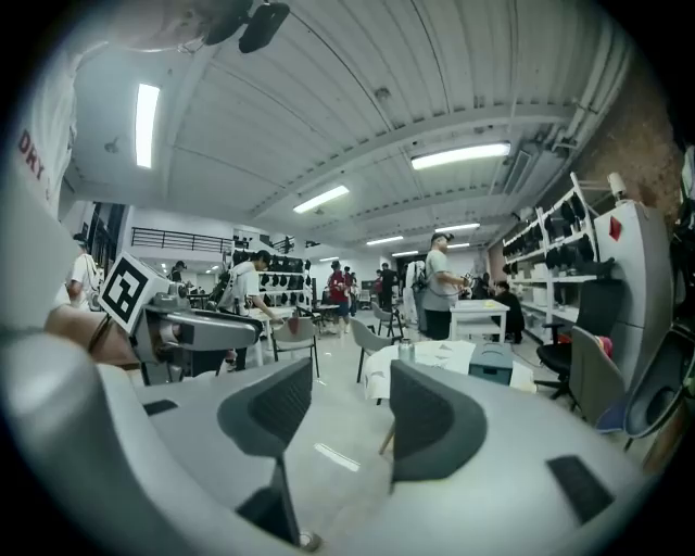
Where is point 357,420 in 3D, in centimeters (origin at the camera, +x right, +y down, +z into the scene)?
(4.6, 115.5, 106.9)

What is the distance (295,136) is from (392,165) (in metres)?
1.48

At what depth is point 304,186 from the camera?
7.812ft

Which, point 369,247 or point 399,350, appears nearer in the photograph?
point 399,350

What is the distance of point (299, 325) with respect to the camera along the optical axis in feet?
5.10

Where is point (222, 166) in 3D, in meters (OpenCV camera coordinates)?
(-1.939, -1.668, 1.756)

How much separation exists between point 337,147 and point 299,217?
239.7 centimetres

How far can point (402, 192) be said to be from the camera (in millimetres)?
3018

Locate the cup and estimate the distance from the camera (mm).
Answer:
[406,351], 608 mm

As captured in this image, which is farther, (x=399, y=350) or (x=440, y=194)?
(x=440, y=194)

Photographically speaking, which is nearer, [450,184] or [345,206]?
[450,184]

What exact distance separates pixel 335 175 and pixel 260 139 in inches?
49.24

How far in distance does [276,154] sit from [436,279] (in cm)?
263.1

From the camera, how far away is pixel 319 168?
215.2cm

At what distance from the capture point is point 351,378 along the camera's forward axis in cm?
172.7

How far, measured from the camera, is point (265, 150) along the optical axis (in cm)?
169.7

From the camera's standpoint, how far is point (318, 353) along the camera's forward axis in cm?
246.5

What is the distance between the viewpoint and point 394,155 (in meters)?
2.00
